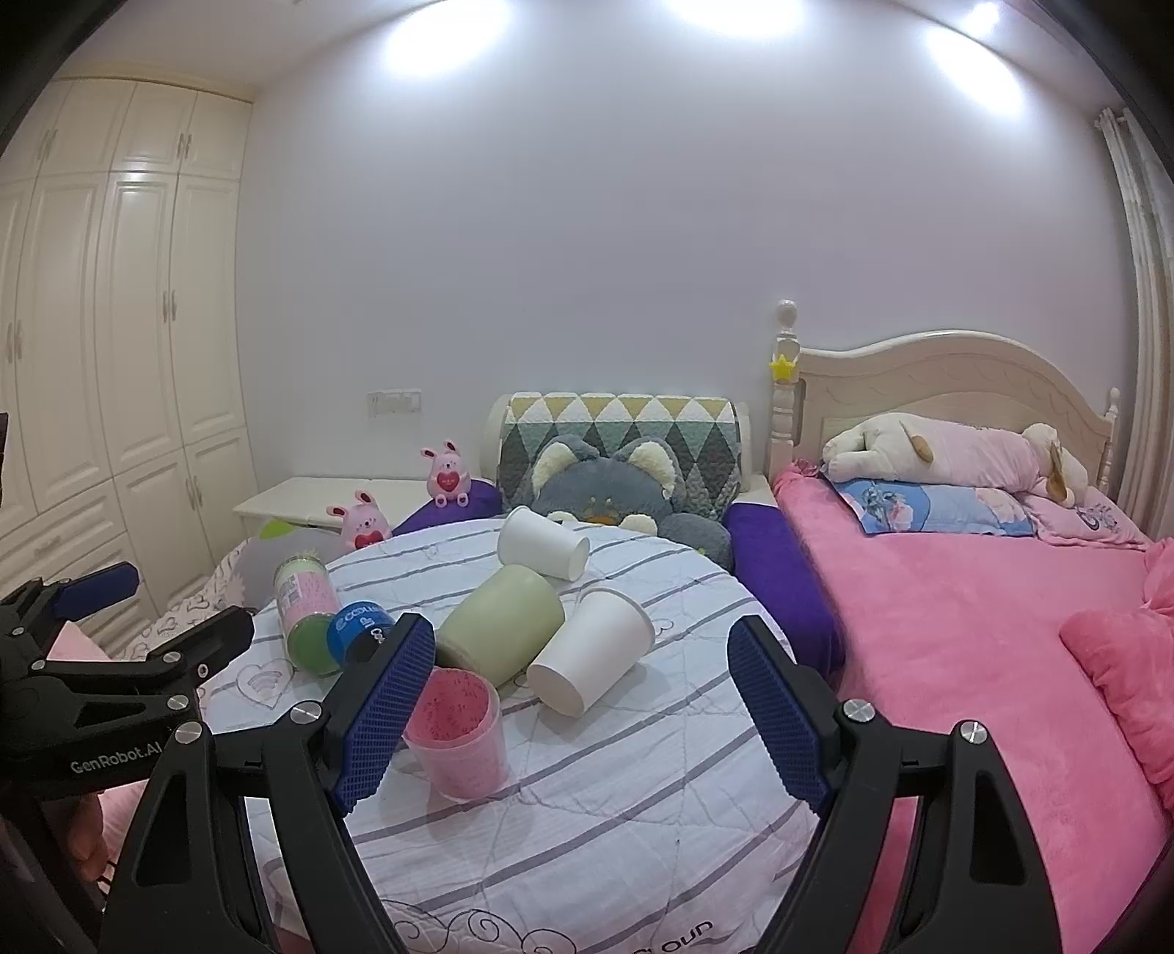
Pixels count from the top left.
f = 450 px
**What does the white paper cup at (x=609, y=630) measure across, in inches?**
2.3 in

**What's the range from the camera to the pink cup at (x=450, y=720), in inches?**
10.7 in

